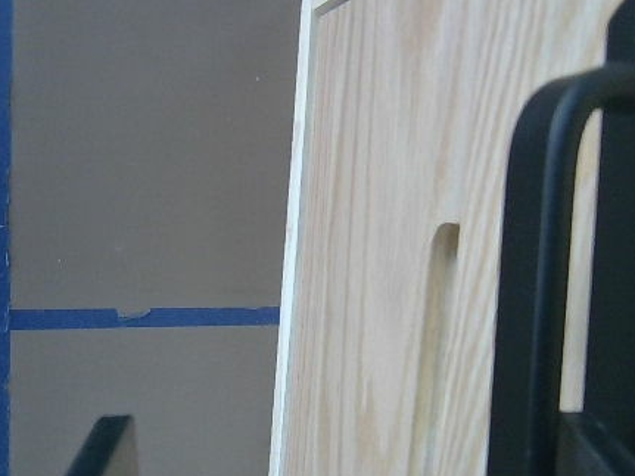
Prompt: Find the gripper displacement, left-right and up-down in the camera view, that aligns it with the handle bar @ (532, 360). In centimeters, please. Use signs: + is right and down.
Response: (+3.5, -2.7)

